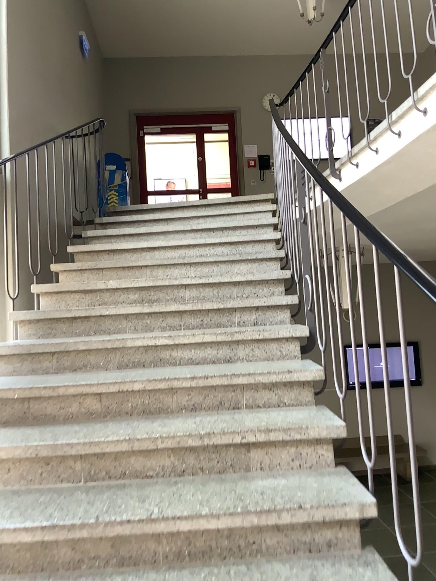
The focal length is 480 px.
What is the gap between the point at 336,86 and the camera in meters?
3.51

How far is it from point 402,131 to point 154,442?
7.07 feet

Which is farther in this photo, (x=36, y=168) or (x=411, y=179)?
(x=36, y=168)

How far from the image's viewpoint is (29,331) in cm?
270

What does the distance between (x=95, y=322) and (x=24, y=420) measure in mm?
795

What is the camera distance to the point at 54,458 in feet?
5.84

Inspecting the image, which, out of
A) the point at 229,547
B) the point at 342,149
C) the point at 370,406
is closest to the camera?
the point at 229,547

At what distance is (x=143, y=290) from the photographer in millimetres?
2971

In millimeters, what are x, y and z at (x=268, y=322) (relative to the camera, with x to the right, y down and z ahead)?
(269, 202, 2562)

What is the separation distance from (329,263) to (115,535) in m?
1.23

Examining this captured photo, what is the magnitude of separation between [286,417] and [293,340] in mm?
603

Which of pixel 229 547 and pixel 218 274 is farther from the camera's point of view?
pixel 218 274

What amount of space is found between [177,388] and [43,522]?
30.5 inches

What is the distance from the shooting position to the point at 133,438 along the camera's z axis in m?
1.80

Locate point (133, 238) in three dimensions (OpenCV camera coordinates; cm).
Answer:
(-65, -36, 381)

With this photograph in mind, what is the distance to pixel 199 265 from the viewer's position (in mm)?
3248

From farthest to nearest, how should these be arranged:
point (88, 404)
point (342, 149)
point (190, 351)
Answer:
1. point (342, 149)
2. point (190, 351)
3. point (88, 404)

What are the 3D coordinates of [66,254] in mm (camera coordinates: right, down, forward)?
(-1100, -218, 3521)

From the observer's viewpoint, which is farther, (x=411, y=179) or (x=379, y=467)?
(x=411, y=179)

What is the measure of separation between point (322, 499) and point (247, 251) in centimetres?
215

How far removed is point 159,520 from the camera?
142 cm

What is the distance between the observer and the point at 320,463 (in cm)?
175

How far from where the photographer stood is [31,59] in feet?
13.6
